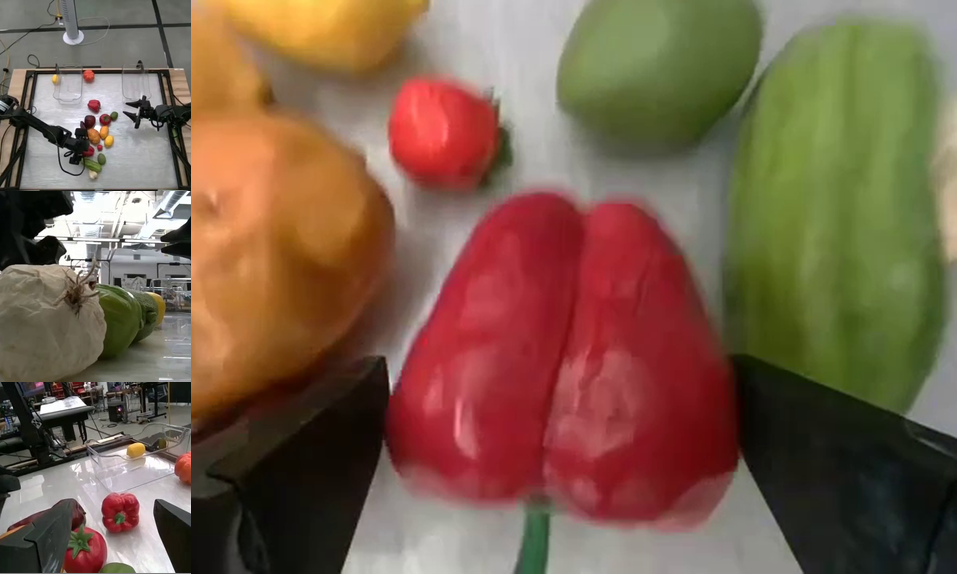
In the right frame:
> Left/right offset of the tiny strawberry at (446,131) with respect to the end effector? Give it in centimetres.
Something like 2.7 cm left.
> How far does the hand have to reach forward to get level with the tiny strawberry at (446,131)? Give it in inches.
Looks like 1.7 in.
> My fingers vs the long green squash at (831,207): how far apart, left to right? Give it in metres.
My estimate is 0.062 m right.
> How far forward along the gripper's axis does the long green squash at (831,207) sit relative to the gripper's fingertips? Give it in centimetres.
The long green squash at (831,207) is 1.8 cm ahead.
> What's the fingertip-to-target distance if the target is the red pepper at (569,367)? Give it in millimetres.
The fingertips are 25 mm from the red pepper at (569,367).
